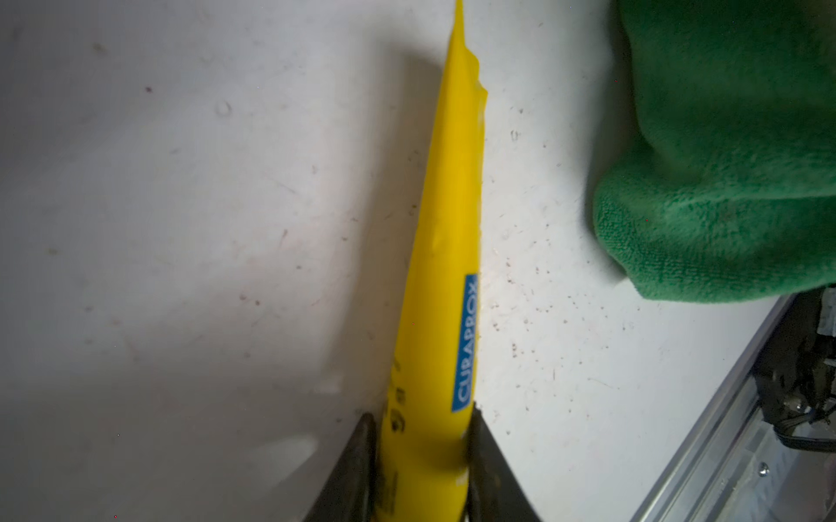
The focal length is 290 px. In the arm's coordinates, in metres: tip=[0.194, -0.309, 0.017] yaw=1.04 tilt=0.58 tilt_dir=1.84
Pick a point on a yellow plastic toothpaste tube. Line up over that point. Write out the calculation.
Yellow plastic toothpaste tube: at (422, 452)
Spot straight below the gripper: (416, 421)
Error right in the image ≈ -0.007 m, ignoring height (the point only appears right of the landing spot because of the viewpoint)
Error up in the image ≈ 0.004 m
Image right, in the arm's axes = (cos(yaw), sin(yaw)) = (cos(1.04), sin(1.04)) = (0.506, 0.862)
Image up, in the arm's axes = (-sin(yaw), cos(yaw)) = (-0.862, 0.506)
Move = error right · image right + error up · image up = -0.007 · (0.506, 0.862) + 0.004 · (-0.862, 0.506) = (-0.007, -0.004) m
Goal = tip + move = (0.194, -0.309) + (-0.007, -0.004) = (0.187, -0.313) m
Distance to move = √((-0.007)² + (-0.004)²) = 0.008 m
Lined up already (within 0.02 m)? 0.008 < 0.02, so yes
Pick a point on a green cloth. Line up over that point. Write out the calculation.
Green cloth: at (715, 202)
Spot straight below the gripper: (416, 421)
Error right in the image ≈ 0.094 m
Error up in the image ≈ 0.065 m
Image right, in the arm's axes = (cos(yaw), sin(yaw)) = (cos(1.04), sin(1.04)) = (0.506, 0.862)
Image up, in the arm's axes = (-sin(yaw), cos(yaw)) = (-0.862, 0.506)
Move = error right · image right + error up · image up = 0.094 · (0.506, 0.862) + 0.065 · (-0.862, 0.506) = (-0.008, 0.114) m
Goal = tip + move = (0.194, -0.309) + (-0.008, 0.114) = (0.186, -0.195) m
Distance to move = √((-0.008)² + 0.114²) = 0.114 m
Lined up already (within 0.02 m)? 0.114 ≥ 0.02, so no
